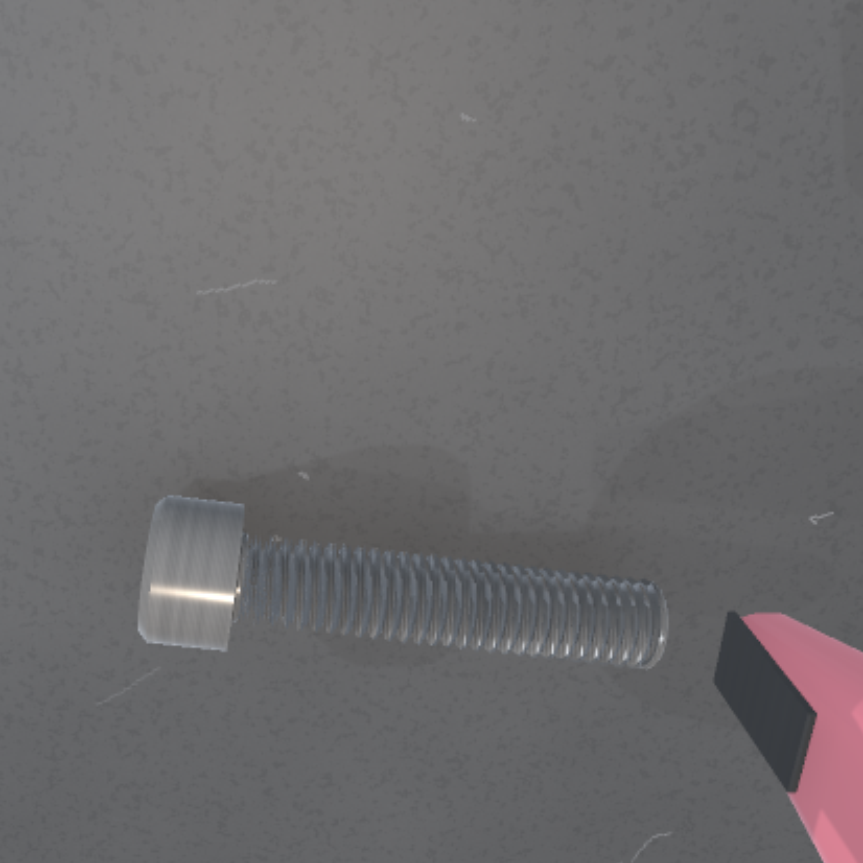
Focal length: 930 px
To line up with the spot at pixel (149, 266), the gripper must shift left.
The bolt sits 35 mm from the gripper's fingertips.
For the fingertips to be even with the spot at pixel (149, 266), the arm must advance 51 mm.
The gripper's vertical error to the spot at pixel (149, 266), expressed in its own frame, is 39 mm up.
